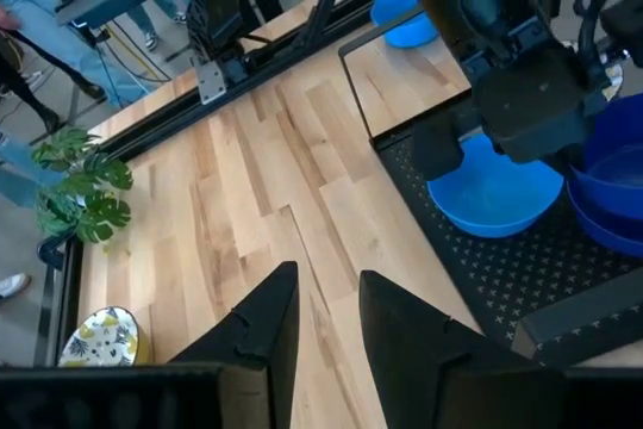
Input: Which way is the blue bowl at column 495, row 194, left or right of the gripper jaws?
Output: Right.
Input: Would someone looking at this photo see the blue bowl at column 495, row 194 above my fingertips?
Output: Yes.
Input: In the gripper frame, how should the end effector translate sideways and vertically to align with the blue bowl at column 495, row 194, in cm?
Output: Right 19.9 centimeters, down 5.8 centimeters.
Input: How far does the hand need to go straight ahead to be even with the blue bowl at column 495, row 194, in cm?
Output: Approximately 28.9 centimeters.
